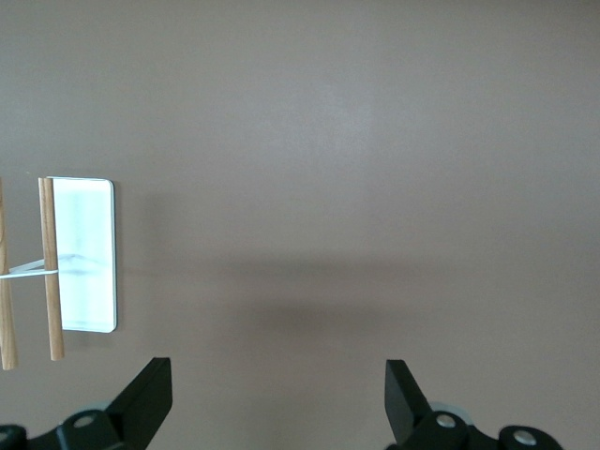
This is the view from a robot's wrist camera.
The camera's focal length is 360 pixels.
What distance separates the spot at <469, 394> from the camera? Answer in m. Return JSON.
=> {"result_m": 0.548}
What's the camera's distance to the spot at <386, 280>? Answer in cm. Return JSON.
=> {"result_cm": 53.5}
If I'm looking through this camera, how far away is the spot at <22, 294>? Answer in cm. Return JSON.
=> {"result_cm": 57.7}
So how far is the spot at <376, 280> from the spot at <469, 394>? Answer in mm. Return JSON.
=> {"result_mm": 227}
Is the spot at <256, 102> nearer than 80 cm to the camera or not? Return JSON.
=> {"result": true}
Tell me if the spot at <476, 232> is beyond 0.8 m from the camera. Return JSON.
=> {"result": false}
